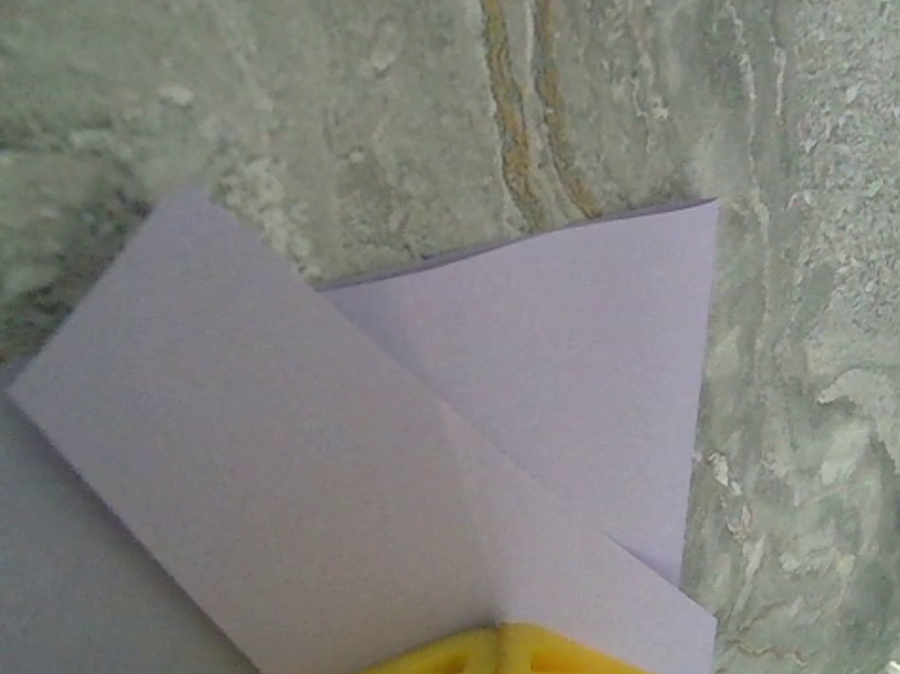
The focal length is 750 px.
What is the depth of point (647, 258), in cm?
9.0
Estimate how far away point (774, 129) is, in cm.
10.3
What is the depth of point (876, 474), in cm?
18.2
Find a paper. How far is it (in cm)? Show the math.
Location: (342, 521)
Opposite edges: (252, 662), (459, 415)
Size in the image = √((459 - 252)² + (662 - 415)²) = 322 px
Real size ≈ 3.0 cm
Distance from the camera = focal length × real size / size in the image = 750 × 3.0 / 322 = 7.0 cm
